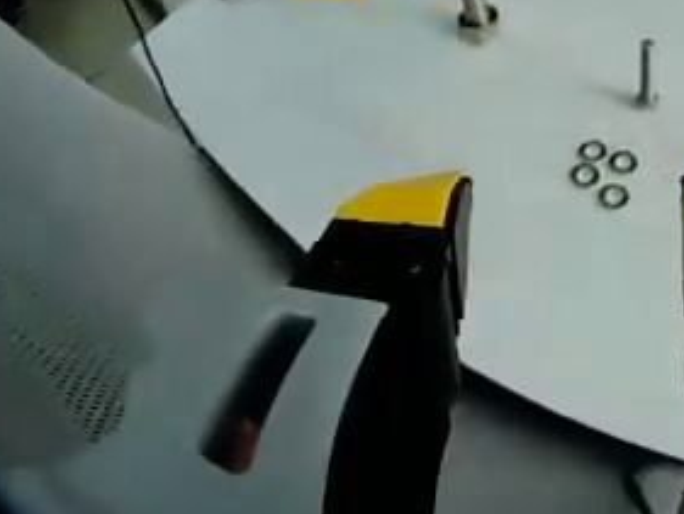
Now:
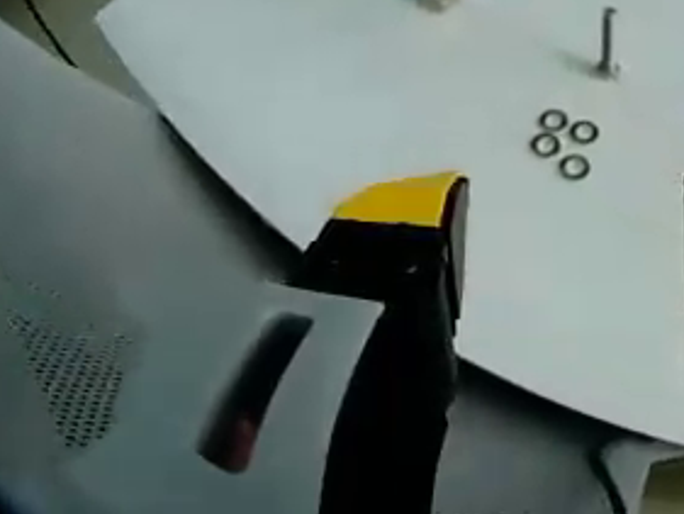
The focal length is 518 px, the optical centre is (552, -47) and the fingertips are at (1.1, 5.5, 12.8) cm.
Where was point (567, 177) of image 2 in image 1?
[606, 206]
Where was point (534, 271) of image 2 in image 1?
[569, 298]
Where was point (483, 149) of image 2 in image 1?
[520, 179]
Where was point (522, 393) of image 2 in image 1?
[543, 412]
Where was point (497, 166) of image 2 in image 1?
[535, 196]
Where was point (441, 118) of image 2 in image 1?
[479, 149]
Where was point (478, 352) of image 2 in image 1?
[505, 374]
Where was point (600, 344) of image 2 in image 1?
[629, 368]
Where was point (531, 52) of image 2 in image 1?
[570, 84]
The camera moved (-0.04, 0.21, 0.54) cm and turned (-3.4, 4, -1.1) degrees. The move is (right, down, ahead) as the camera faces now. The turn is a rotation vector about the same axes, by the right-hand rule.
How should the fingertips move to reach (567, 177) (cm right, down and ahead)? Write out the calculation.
In image 1: (606, 206)
Lens distortion: too large to triangulate
Estimated depth ≈ 28.2 cm
Right of the camera ≈ 0.8 cm
Down from the camera ≈ 13.0 cm
From the fingertips = (right, down, depth) - fingertips = (0.8, 13.0, 28.2) - (1.1, 5.5, 12.8) = (-0.3, 7.5, 15.4) cm
Between the fingers? no
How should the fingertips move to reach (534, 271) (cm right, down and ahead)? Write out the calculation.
In image 1: (569, 298)
Lens distortion: too large to triangulate
Estimated depth ≈ 23.4 cm
Right of the camera ≈ -1.0 cm
Down from the camera ≈ 16.6 cm
From the fingertips = (right, down, depth) - fingertips = (-1.0, 16.6, 23.4) - (1.1, 5.5, 12.8) = (-2.1, 11.1, 10.6) cm
Between the fingers? no
